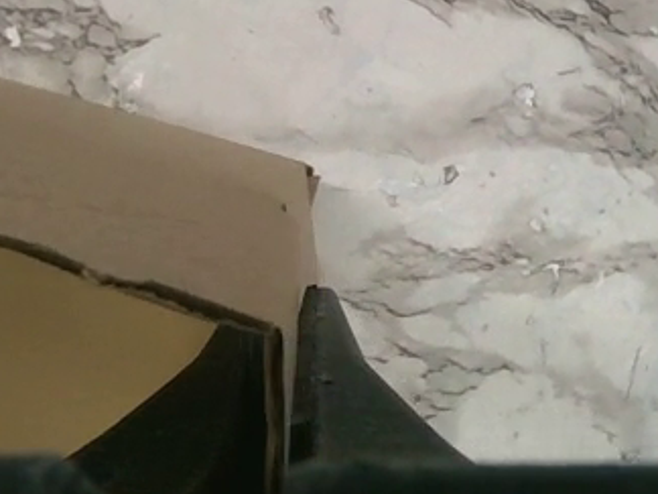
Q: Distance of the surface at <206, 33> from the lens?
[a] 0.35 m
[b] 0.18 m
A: a
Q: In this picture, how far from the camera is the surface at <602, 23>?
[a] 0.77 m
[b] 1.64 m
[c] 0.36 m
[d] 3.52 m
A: c
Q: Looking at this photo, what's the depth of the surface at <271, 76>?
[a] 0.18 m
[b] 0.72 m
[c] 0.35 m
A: c
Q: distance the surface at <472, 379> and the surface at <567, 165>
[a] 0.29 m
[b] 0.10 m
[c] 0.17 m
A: b
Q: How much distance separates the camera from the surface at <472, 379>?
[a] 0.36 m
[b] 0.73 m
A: a
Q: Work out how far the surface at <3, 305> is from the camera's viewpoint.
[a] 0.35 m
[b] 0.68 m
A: a
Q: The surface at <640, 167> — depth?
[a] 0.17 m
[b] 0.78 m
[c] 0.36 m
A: c
